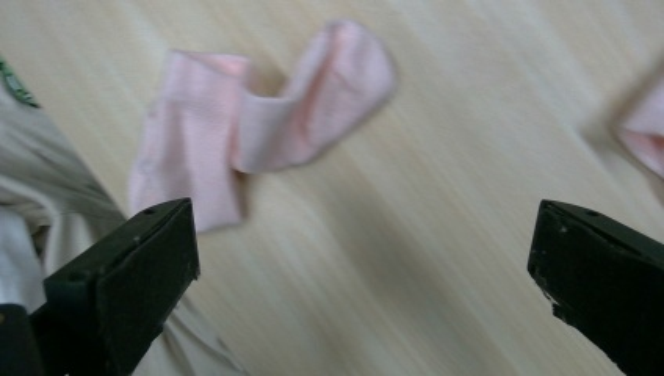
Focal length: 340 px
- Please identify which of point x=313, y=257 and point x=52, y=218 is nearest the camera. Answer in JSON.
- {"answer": "point x=313, y=257"}
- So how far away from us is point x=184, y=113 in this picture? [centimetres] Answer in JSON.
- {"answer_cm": 16}
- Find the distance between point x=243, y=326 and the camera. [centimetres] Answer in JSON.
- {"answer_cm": 17}
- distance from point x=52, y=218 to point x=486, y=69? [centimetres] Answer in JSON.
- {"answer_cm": 27}
